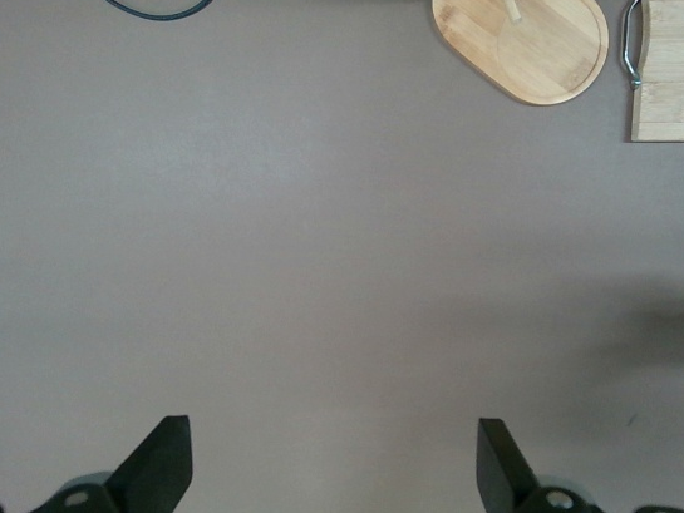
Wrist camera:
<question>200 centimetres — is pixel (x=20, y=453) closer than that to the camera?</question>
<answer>Yes.</answer>
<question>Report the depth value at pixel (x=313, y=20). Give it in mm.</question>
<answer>From the viewpoint of this photo, pixel (x=313, y=20) is 584 millimetres away.</answer>
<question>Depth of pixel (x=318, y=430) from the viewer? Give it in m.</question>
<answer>Pixel (x=318, y=430) lies at roughly 0.654 metres from the camera.</answer>
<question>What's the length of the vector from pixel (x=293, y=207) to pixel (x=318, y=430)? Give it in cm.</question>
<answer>Pixel (x=318, y=430) lies at a distance from pixel (x=293, y=207) of about 30.0 centimetres.</answer>
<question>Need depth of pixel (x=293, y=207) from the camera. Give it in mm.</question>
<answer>Pixel (x=293, y=207) appears at a camera distance of 616 millimetres.</answer>
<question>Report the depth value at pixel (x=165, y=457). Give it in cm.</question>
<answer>From the lens, pixel (x=165, y=457) is about 13.3 centimetres away.</answer>
